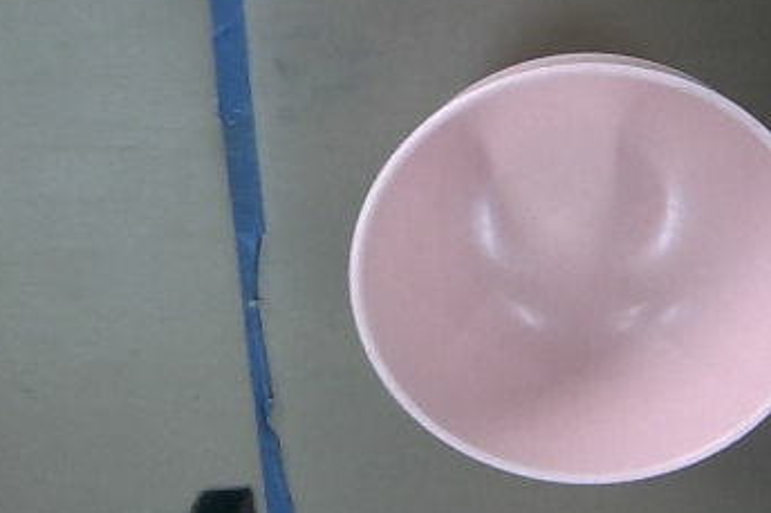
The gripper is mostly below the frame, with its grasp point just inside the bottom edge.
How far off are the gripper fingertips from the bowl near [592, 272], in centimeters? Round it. 15 centimeters
